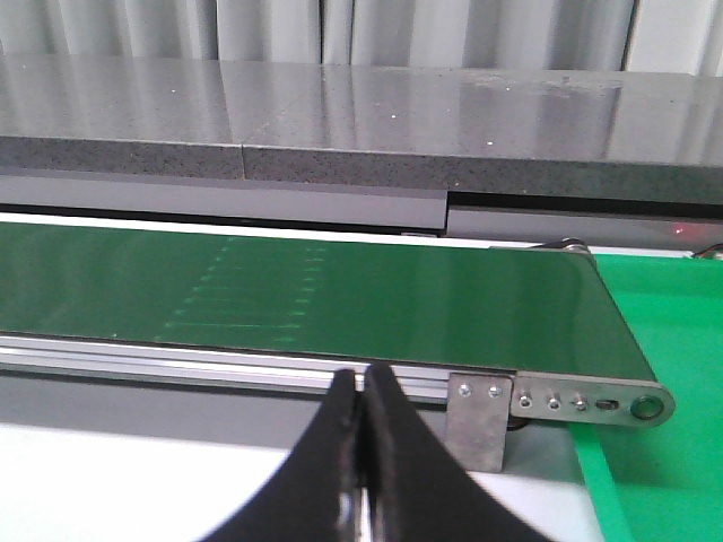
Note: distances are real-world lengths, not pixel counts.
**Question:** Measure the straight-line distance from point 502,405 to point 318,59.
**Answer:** roughly 104.7 cm

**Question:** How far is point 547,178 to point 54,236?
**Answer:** roughly 45.0 cm

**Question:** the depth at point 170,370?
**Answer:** roughly 32.4 cm

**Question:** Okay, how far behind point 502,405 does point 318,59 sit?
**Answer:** roughly 90.0 cm

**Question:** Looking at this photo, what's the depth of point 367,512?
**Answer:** roughly 10.6 cm

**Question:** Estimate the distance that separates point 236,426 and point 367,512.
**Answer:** roughly 27.3 cm

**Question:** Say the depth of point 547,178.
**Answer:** roughly 55.9 cm

